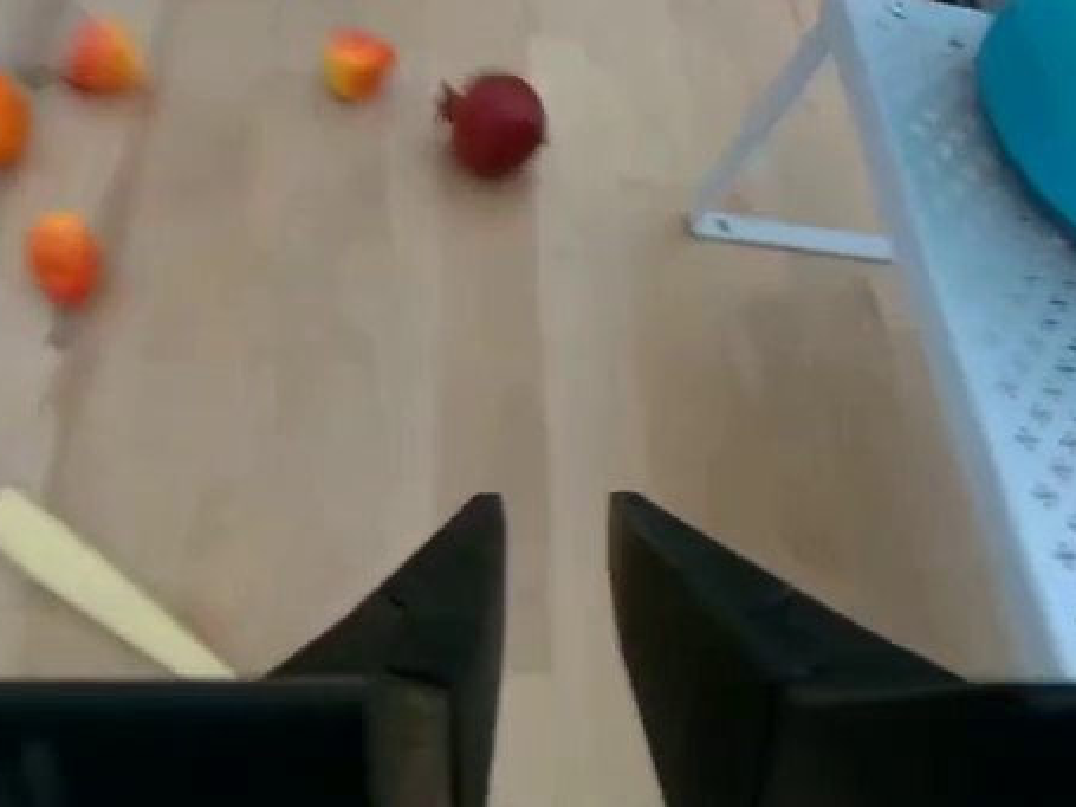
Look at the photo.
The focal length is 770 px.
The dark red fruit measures 1.8 inches across.
